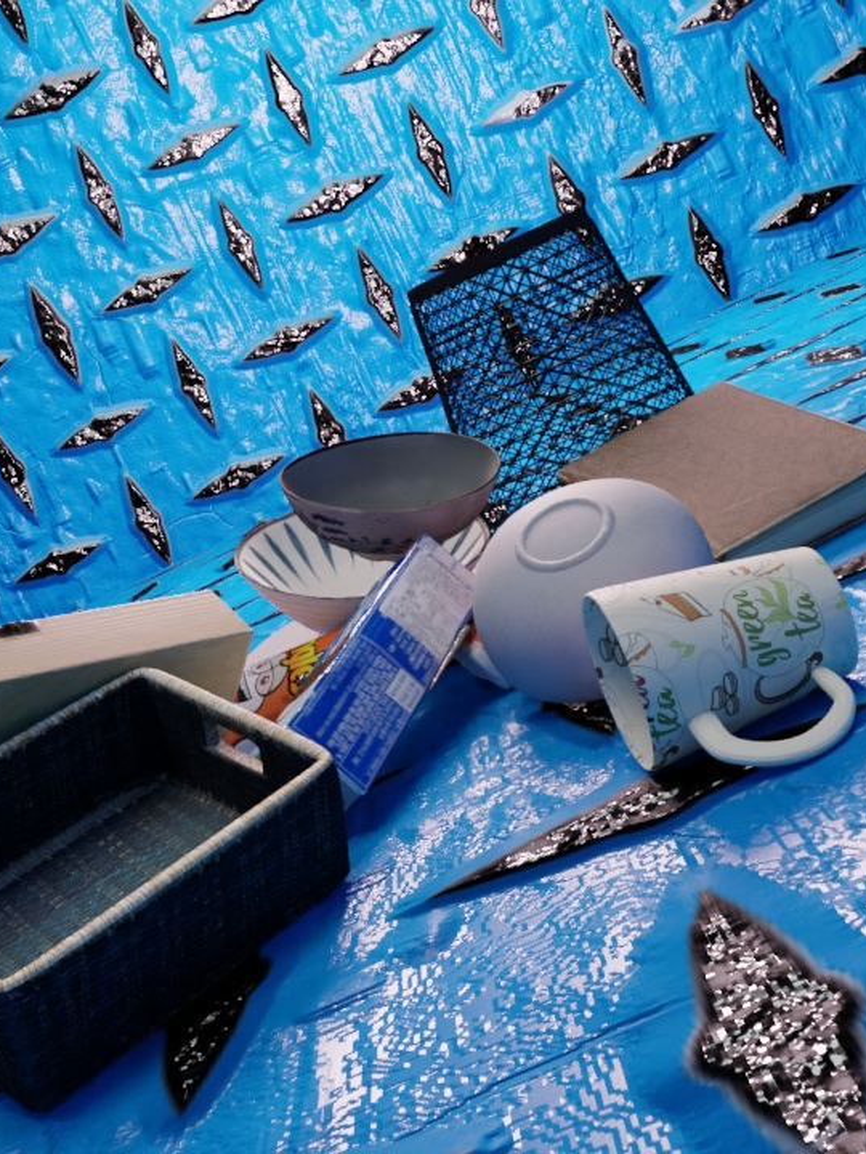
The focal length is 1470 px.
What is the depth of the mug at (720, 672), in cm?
61.6
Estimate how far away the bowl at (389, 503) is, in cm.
98.6
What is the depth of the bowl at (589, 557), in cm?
78.6
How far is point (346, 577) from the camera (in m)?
0.993
